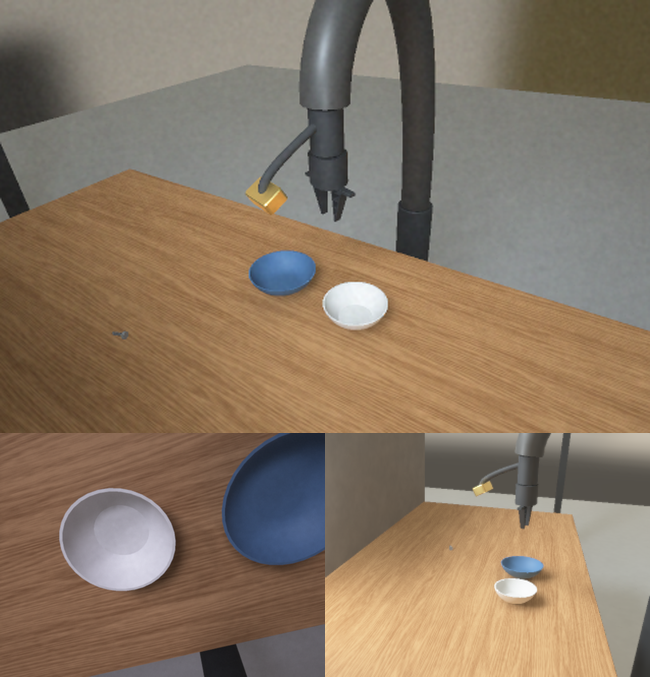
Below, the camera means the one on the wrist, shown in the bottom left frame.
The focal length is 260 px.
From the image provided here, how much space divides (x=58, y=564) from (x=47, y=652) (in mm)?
164

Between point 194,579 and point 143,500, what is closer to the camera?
point 143,500

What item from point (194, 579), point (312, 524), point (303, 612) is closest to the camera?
point (312, 524)

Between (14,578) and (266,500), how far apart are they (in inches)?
12.44

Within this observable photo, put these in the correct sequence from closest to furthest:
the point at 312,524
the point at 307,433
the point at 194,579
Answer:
the point at 307,433
the point at 312,524
the point at 194,579

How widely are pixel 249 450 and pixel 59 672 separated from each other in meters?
0.422

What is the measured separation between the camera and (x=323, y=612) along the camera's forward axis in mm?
374

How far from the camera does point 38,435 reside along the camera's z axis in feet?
0.822

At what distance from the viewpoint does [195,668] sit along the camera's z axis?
1468 mm

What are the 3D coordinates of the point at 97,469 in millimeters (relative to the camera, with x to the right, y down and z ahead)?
(-67, -87, 268)

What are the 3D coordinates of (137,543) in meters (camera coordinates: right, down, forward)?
(-0.029, -0.014, 0.306)

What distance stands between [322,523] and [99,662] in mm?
366

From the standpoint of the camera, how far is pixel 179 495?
0.931ft

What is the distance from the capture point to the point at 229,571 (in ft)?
1.100

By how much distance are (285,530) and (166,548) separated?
0.137 meters

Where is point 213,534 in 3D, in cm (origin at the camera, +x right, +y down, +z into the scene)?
(5.9, -2.4, 30.8)

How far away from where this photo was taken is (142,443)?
25.6 centimetres

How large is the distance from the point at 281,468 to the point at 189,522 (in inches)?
4.31

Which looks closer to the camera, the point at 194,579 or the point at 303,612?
the point at 194,579

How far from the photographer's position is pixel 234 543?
27.1cm

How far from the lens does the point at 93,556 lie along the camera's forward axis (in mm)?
302

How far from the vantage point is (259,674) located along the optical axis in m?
1.513
